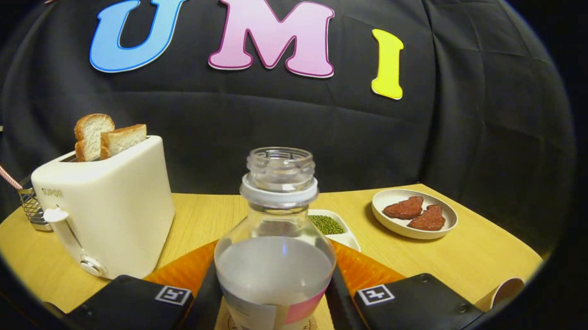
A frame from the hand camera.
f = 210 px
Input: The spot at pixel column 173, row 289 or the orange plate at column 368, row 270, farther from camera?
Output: The orange plate at column 368, row 270
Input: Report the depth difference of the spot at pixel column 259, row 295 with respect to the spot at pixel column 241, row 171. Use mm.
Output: -494 millimetres
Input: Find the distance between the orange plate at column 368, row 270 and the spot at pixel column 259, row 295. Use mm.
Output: 59 millimetres
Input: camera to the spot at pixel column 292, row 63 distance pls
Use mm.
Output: 523 millimetres
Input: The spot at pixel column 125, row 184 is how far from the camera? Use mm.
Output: 177 millimetres
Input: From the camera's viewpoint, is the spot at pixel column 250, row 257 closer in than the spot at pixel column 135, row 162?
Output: Yep
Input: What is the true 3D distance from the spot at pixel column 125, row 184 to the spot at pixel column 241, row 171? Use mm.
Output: 398 millimetres
